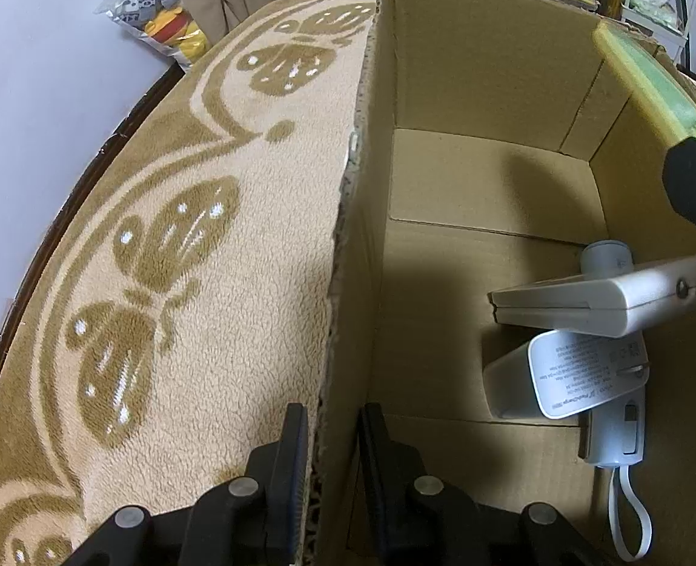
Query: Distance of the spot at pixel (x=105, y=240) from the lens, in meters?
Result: The depth is 0.251 m.
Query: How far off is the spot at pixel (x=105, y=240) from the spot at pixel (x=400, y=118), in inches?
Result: Estimated: 9.3 in.
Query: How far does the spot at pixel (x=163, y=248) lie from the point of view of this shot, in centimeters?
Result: Looks like 23.4 cm.
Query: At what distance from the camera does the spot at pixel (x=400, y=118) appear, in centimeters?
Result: Roughly 20.9 cm.
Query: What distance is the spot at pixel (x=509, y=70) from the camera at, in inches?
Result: It's 6.3 in away.
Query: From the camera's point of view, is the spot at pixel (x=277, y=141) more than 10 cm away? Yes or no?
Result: Yes
